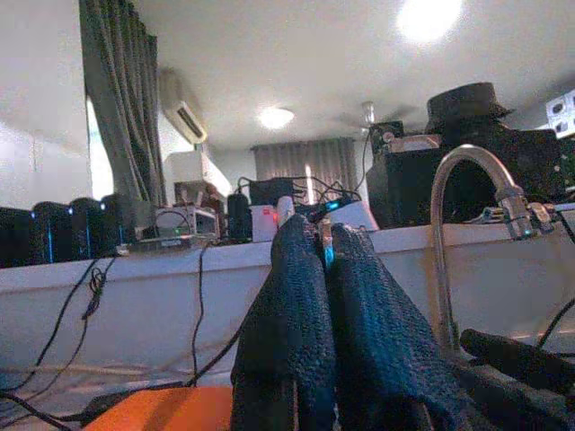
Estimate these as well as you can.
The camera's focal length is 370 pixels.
Which is nearer in depth, the spot at pixel x=90, y=235 or the spot at pixel x=32, y=164? -> The spot at pixel x=90, y=235.
Which is the more distant of the spot at pixel x=64, y=259 and the spot at pixel x=379, y=277? -> The spot at pixel x=64, y=259.
Give me the range from the camera to the spot at pixel x=150, y=294. (in centimeters) -> 55.5 cm.
Next, the distance between the spot at pixel x=379, y=277 and the spot at pixel x=566, y=341. (in centimeters) -> 67.6 cm.
Range to the spot at pixel x=166, y=309 in centimeters? -> 55.2 cm.
Given 100 cm, is the spot at pixel x=566, y=341 nearer the camera than that? -> Yes.
